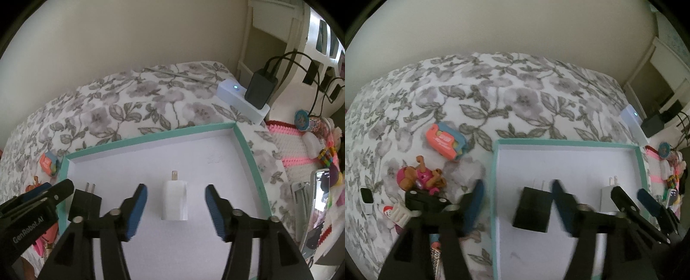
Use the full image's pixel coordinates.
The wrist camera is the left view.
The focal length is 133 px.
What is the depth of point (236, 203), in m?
0.157
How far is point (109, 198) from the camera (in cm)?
16.7
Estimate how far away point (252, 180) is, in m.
0.160
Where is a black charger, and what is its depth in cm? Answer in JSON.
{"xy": [85, 202], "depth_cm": 13.7}
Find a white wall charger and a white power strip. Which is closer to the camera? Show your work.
White wall charger: pixel (175, 200), depth ≈ 12.5 cm
White power strip: pixel (241, 96), depth ≈ 21.8 cm
Compare the depths: 12.5 < 21.8
Closer: white wall charger
